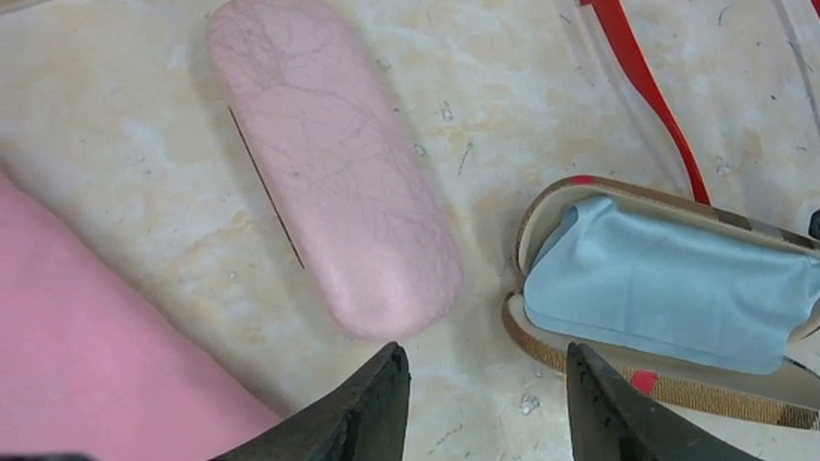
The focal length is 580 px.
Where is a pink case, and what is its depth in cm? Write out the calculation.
Pixel: (325, 138)
Opposite edges: (270, 192), (402, 130)
Size in the image = √((402 - 270)² + (192 - 130)²) = 146 px
Actual size ≈ 6.0 cm
Distance from the camera = focal length · actual size / size in the image = 580 · 6.0 / 146 = 23.8 cm
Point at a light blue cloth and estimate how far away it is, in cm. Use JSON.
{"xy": [628, 279], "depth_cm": 26.7}
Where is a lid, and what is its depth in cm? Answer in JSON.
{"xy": [790, 396], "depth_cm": 24.3}
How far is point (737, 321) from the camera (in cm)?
27.4
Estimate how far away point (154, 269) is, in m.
0.239
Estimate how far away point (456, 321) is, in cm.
26.5
